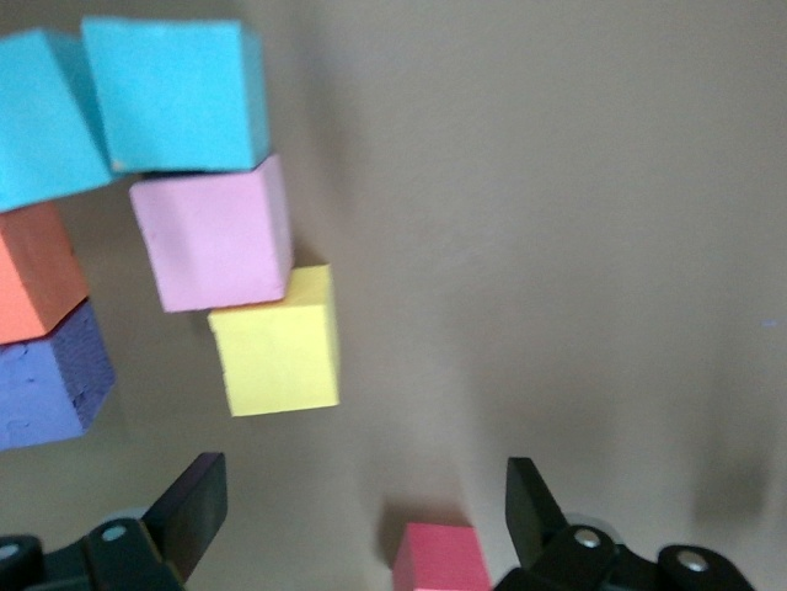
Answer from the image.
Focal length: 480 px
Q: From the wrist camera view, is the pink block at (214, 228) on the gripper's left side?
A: Yes.
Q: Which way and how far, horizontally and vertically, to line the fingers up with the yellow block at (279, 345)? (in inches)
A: 2 in to the left; 1 in up.
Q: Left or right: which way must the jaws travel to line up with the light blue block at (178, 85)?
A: Left.
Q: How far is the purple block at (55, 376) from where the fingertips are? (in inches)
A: 7 in.
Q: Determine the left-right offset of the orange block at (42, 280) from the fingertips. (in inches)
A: 7 in to the left.
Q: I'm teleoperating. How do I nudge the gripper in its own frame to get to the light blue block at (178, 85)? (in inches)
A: 3 in to the left; 6 in up; 2 in forward.
